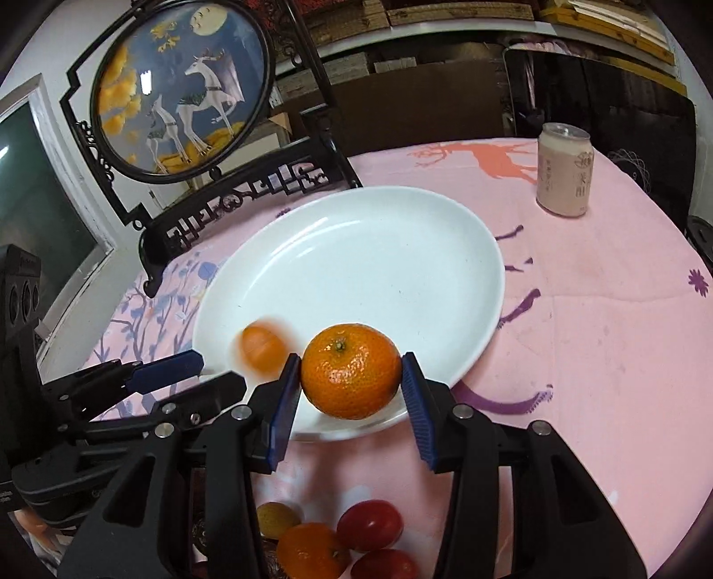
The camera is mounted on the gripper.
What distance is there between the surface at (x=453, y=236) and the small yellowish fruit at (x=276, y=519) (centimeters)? about 24.0cm
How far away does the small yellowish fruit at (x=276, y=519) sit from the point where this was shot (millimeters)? about 105mm
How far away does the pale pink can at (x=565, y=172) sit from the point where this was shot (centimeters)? about 18.5cm
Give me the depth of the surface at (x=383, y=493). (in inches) about 4.7in
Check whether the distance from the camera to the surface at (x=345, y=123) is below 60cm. no
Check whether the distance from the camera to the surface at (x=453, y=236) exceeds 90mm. yes
